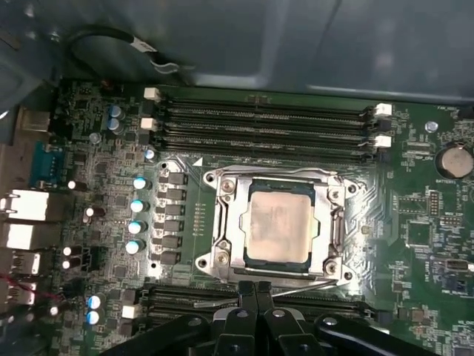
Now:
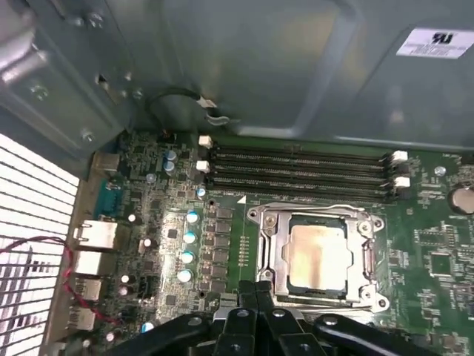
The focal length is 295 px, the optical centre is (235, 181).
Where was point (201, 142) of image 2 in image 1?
[146, 95]
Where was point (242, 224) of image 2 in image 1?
[198, 189]
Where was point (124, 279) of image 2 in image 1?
[65, 252]
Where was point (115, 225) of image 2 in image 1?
[46, 194]
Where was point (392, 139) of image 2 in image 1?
[376, 89]
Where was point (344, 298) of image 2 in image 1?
[307, 271]
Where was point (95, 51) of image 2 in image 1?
out of view
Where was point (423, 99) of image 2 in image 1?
[410, 37]
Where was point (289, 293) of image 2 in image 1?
[246, 265]
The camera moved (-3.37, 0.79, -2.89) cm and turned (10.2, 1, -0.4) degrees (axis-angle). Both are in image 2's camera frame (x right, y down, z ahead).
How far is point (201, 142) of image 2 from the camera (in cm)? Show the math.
Same point in image 1: (146, 95)
Lens distortion: small
With the camera's turn undone = (146, 95) rotated by (-10.2, -1, 0.4) degrees = (144, 149)
Parallax in x = 144 - 201 = -57 px
Pixels from centre = 144 - 235 = -91 px
Depth = (focal length · move right - pixels from centre · move ahead) / parallax = (295 · (-3.37) - (-91) · (-2.89)) / (-57) = (-994.15 - 262.99) / (-57) = -1257.14 / (-57) = 22.1 cm
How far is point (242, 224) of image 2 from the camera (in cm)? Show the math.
Same point in image 1: (198, 189)
Lens distortion: small
With the camera's turn undone = (198, 189) rotated by (-10.2, -1, 0.4) degrees = (192, 242)
Parallax in x = 192 - 242 = -50 px
Pixels from centre = 192 - 235 = -43 px
Depth = (focal length · move right - pixels from centre · move ahead) / parallax = (295 · (-3.37) - (-43) · (-2.89)) / (-50) = (-994.15 - 124.27) / (-50) = -1118.42 / (-50) = 22.4 cm
